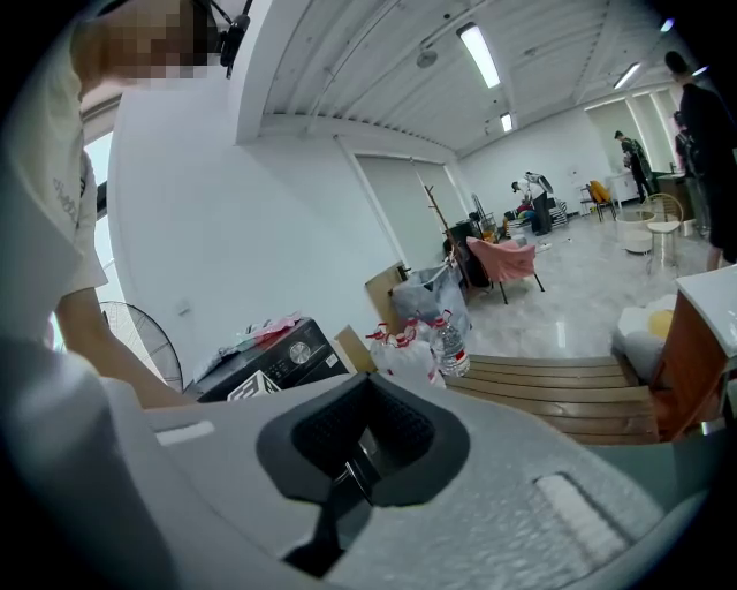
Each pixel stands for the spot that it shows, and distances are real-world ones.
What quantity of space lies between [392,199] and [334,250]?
1.41 metres

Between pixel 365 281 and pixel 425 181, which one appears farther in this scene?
pixel 425 181

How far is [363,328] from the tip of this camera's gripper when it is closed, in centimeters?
147.9

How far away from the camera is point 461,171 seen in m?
4.24

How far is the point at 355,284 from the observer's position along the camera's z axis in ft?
5.11

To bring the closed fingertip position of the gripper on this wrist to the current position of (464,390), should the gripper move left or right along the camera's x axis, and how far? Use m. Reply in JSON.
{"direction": "right", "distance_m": 0.633}

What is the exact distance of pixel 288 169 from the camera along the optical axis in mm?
1267

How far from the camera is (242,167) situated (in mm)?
1029

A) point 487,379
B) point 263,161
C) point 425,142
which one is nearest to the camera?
point 487,379

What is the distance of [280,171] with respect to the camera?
4.016ft

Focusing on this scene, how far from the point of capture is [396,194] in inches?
94.77

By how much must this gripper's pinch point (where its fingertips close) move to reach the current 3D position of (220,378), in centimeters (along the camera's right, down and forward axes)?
(-41.6, 20.2, 26.8)

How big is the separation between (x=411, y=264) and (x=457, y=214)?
2534mm

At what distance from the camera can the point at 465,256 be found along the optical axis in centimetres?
213.8

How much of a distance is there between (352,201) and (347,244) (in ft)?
1.66

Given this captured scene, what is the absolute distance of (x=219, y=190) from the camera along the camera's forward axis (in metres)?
0.93

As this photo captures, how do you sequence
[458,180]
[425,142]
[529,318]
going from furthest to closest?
[458,180] > [425,142] > [529,318]

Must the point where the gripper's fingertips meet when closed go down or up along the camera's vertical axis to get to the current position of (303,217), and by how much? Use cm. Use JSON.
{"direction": "up", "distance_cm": 64.6}

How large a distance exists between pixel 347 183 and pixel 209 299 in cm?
159.7

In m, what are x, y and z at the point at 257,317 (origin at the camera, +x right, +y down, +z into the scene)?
(-0.751, 0.190, 1.049)

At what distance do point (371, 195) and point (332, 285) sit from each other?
112.7cm

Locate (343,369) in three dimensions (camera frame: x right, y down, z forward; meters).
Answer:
(-0.088, 0.279, 0.572)

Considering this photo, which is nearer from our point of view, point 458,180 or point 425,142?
point 425,142

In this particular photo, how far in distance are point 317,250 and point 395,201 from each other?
5.265 feet

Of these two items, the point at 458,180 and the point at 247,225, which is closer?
the point at 247,225

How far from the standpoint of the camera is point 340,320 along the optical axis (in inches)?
56.05

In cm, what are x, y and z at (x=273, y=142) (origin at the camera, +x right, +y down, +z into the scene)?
(-86.8, -133.7, 118.4)
